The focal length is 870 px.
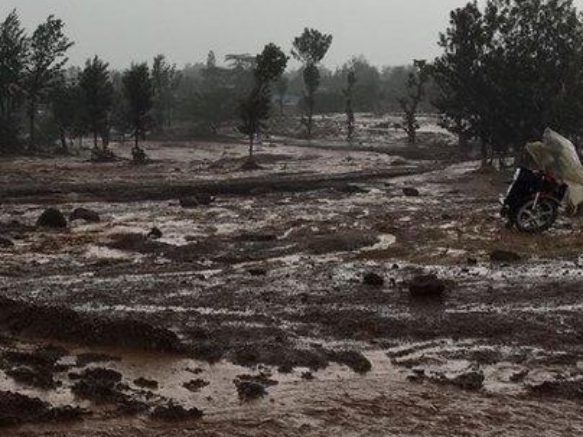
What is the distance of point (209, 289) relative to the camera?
386 inches

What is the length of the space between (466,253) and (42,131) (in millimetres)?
47403

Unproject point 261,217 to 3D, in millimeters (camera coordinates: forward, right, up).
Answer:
(18298, -635, 32)

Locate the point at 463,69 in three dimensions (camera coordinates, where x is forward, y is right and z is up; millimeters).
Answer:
(33333, 6166, 5467)

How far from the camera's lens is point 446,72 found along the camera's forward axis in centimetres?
3355

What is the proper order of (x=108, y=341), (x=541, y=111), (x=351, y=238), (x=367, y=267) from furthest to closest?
(x=541, y=111)
(x=351, y=238)
(x=367, y=267)
(x=108, y=341)

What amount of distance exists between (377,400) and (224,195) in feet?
58.9

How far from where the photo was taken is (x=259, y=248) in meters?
13.3

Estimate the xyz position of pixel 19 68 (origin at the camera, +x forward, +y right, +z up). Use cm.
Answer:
(4856, -1573, 875)

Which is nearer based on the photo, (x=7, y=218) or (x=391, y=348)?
(x=391, y=348)

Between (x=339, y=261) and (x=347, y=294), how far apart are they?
2.58 metres

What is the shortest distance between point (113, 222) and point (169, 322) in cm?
933

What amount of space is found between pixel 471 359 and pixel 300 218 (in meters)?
11.1

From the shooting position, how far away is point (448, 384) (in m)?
6.35

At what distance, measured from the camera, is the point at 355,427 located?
5.39 m

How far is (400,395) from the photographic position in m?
6.06

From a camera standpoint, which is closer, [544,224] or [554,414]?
[554,414]

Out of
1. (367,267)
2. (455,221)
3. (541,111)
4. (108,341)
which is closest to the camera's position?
(108,341)

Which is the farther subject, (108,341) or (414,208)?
(414,208)

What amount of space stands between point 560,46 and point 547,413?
2949 cm

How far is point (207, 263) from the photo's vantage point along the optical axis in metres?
11.9

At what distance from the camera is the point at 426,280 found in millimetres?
9407

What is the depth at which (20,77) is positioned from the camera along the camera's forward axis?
48809 mm
